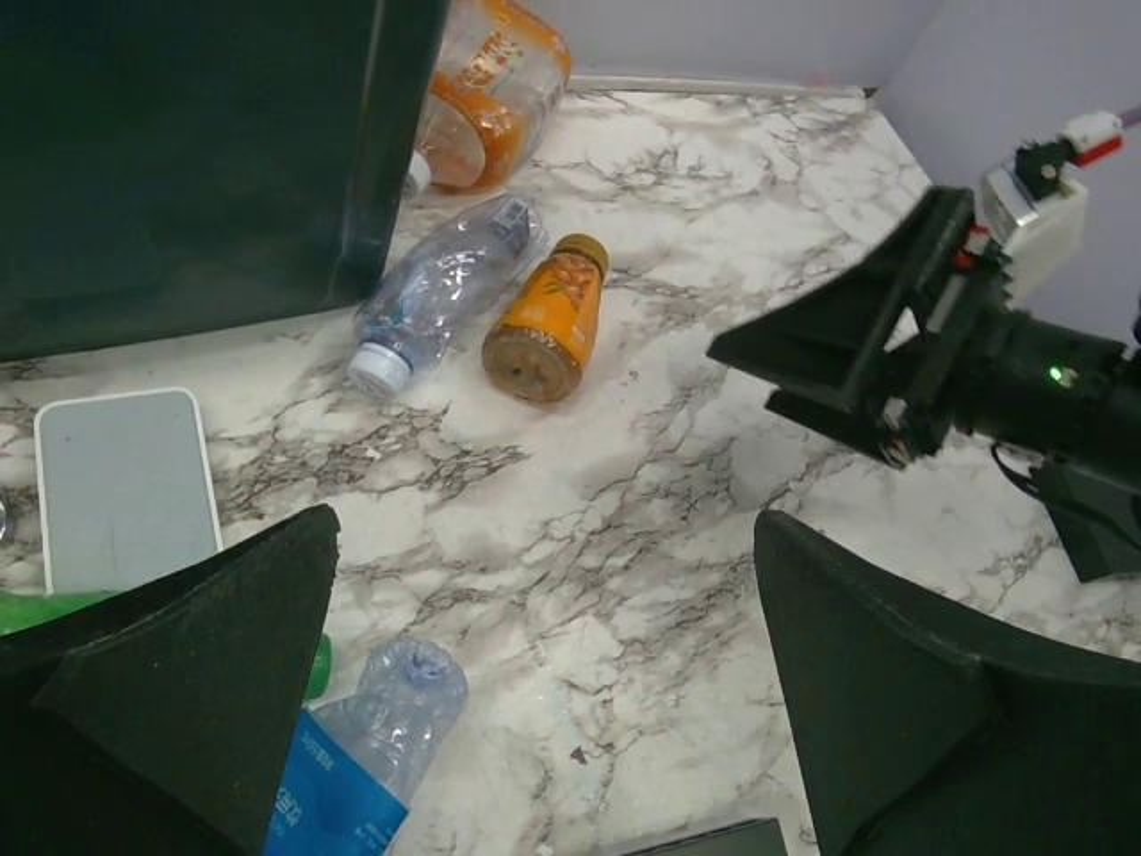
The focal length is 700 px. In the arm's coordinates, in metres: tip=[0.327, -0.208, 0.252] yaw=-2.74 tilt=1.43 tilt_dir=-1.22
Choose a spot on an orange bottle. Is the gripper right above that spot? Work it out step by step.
Orange bottle: at (501, 75)
Where the gripper would land: (422, 687)
Offset right in the picture ≈ 0.005 m
Offset up in the picture ≈ 0.409 m
Picture right, in the arm's axes = (cos(yaw), sin(yaw)) = (cos(-2.74), sin(-2.74)) = (-0.920, -0.391)
Picture up, in the arm's axes = (-sin(yaw), cos(yaw)) = (0.391, -0.920)
Move = offset right × picture right + offset up × picture up = 0.005 × (-0.920, -0.391) + 0.409 × (0.391, -0.920) = (0.155, -0.378) m
Goal = tip + move = (0.327, -0.208) + (0.155, -0.378) = (0.482, -0.586) m
Length of the move = √(0.155² + (-0.378)²) = 0.409 m
Lined up (within 0.02 m)? 0.409 ≥ 0.02, so no
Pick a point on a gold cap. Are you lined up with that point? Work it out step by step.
Gold cap: at (583, 245)
Where the gripper would land: (422, 687)
Offset right in the picture ≈ 0.074 m
Offset up in the picture ≈ 0.287 m
Picture right, in the arm's axes = (cos(yaw), sin(yaw)) = (cos(-2.74), sin(-2.74)) = (-0.920, -0.391)
Picture up, in the arm's axes = (-sin(yaw), cos(yaw)) = (0.391, -0.920)
Move = offset right × picture right + offset up × picture up = 0.074 × (-0.920, -0.391) + 0.287 × (0.391, -0.920) = (0.044, -0.293) m
Goal = tip + move = (0.327, -0.208) + (0.044, -0.293) = (0.371, -0.501) m
Length of the move = √(0.044² + (-0.293)²) = 0.296 m
Lined up (within 0.02 m)? 0.296 ≥ 0.02, so no
